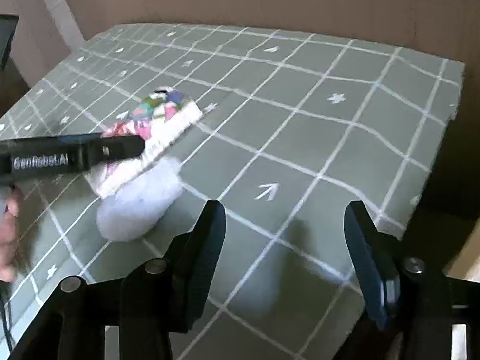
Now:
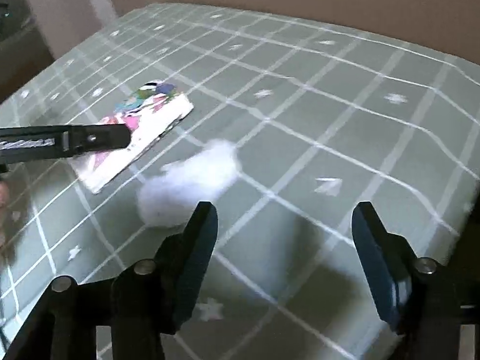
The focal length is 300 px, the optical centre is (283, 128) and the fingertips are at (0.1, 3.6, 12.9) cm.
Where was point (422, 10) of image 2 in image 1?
[364, 6]
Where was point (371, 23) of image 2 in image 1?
[316, 25]
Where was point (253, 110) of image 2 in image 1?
[200, 124]
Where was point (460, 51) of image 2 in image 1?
[407, 42]
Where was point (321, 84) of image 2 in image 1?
[264, 92]
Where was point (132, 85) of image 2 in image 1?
[94, 111]
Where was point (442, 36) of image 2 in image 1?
[387, 29]
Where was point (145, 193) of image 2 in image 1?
[104, 209]
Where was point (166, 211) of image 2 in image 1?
[121, 226]
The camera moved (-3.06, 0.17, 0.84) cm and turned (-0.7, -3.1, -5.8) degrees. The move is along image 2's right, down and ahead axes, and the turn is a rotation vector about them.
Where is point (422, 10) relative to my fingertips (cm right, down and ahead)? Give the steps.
Match in image 1: (364, 6)
Lens distortion: too large to triangulate
Estimated depth ≈ 25.6 cm
Right of the camera ≈ 13.7 cm
Down from the camera ≈ -11.6 cm
Offset = (right, down, depth) - fingertips = (13.7, -11.6, 25.6) - (0.1, 3.6, 12.9) = (13.6, -15.2, 12.7) cm
Would the fingertips close on that exact spot? no
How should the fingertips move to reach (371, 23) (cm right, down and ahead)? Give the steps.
Match in image 1: (316, 25)
Lens distortion: too large to triangulate
Estimated depth ≈ 30.7 cm
Right of the camera ≈ 9.7 cm
Down from the camera ≈ -11.5 cm
Offset = (right, down, depth) - fingertips = (9.7, -11.5, 30.7) - (0.1, 3.6, 12.9) = (9.6, -15.1, 17.8) cm
Would the fingertips close on that exact spot? no
